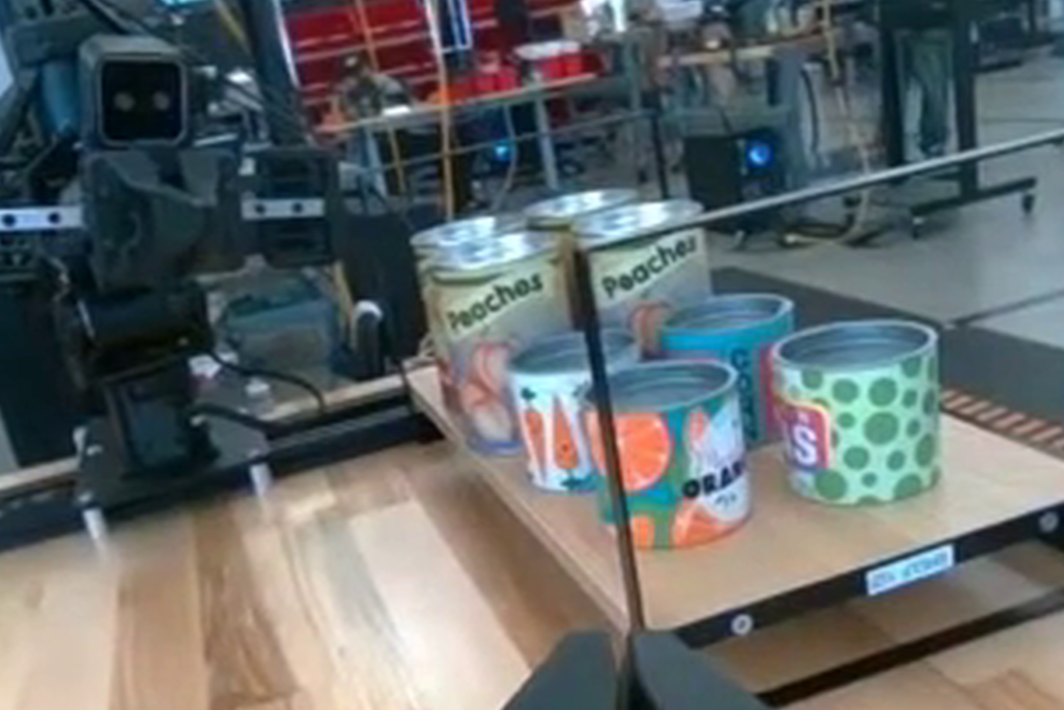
Hey, how wide's the can located at column 855, row 372? Tell me briefly.
Answer:
Best guess: 6.1 cm.
distance camera the can located at column 855, row 372
Tell me briefly.
Answer:
About 43.7 cm from the camera.
